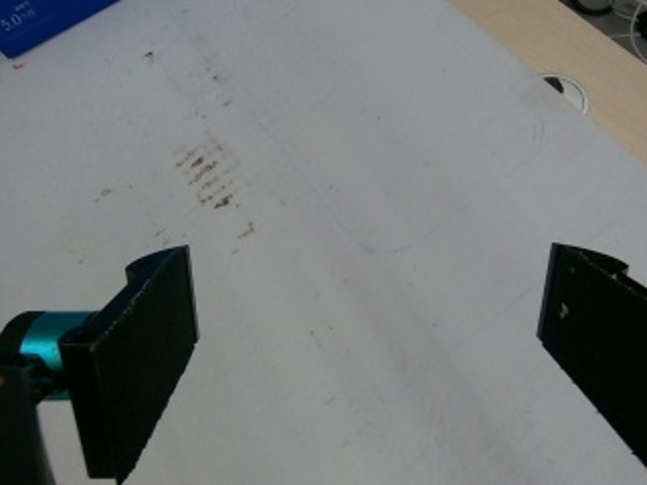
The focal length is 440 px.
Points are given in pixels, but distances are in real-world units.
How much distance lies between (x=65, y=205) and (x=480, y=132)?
33.9cm

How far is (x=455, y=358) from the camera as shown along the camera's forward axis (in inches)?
11.21

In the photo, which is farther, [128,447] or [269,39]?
[269,39]

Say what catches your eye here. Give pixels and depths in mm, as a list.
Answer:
- blue box [23,23]: 405 mm

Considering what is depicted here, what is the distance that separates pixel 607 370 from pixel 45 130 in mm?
450

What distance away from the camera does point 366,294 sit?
30.6 centimetres

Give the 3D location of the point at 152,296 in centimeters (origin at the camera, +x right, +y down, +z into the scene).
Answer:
(-3.2, 1.0, 8.1)

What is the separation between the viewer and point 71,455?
0.289m

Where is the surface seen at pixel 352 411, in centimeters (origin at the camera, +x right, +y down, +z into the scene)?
(1.9, 10.8, 28.0)

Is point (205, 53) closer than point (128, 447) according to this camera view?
No

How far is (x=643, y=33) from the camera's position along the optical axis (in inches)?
43.75

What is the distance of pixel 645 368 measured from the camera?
0.072 m

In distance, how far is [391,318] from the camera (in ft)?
0.979

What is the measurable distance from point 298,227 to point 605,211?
0.219 m

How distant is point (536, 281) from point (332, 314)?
0.140 metres

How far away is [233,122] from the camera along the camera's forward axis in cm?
36.9

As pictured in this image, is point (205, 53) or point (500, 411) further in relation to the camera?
point (205, 53)

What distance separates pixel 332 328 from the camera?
0.300 m
